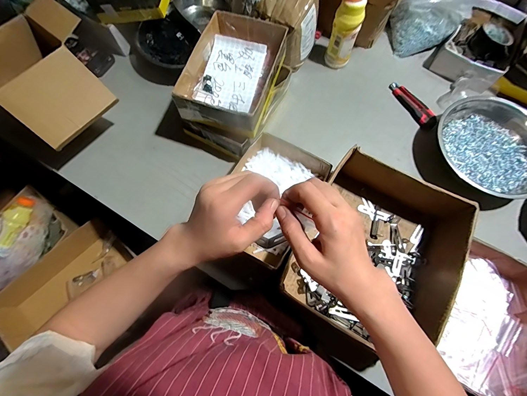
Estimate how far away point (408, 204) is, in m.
0.44
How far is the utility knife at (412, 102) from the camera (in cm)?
67.9
